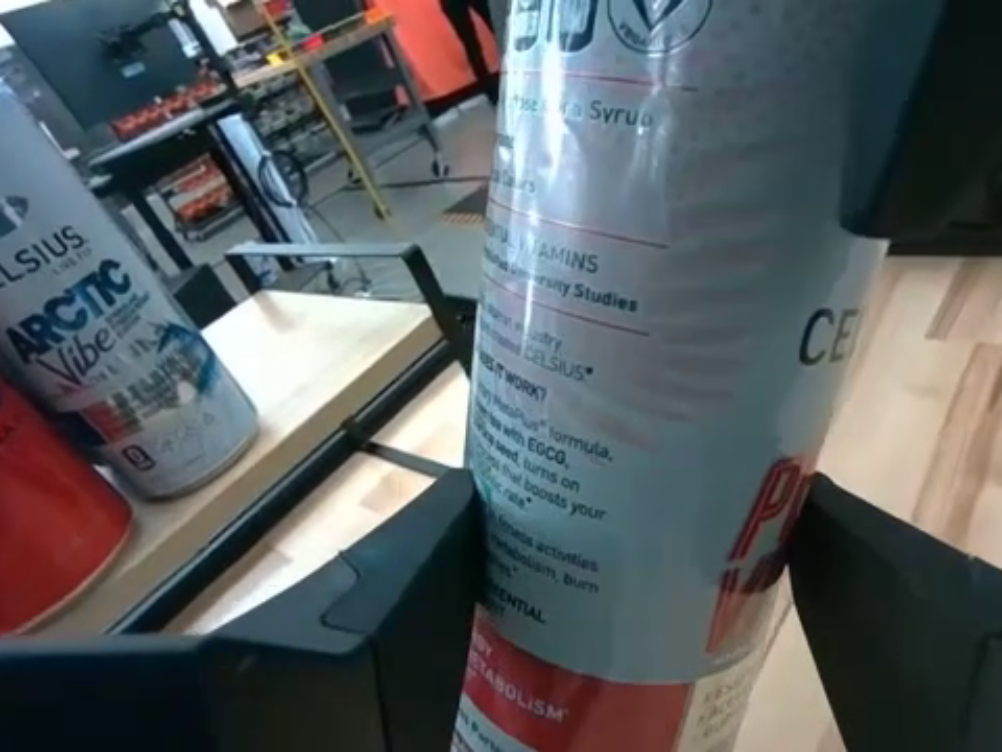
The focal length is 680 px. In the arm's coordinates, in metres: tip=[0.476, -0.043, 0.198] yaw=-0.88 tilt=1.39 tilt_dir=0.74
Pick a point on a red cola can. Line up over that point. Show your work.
Red cola can: at (11, 512)
Where the gripper would land: (634, 500)
Gap right in the picture ~ -0.194 m
Gap up in the picture ~ 0.072 m
Picture right, in the arm's axes = (cos(yaw), sin(yaw)) = (cos(-0.88), sin(-0.88)) = (0.637, -0.771)
Picture up, in the arm's axes = (-sin(yaw), cos(yaw)) = (0.771, 0.637)
Move = gap right * picture right + gap up * picture up = -0.194 * (0.637, -0.771) + 0.072 * (0.771, 0.637) = (-0.068, 0.195) m
Goal = tip + move = (0.476, -0.043) + (-0.068, 0.195) = (0.408, 0.152) m
Length of the move = sqrt((-0.068)**2 + 0.195**2) = 0.207 m
Already lined up (within 0.02 m)? 0.207 >= 0.02, so no
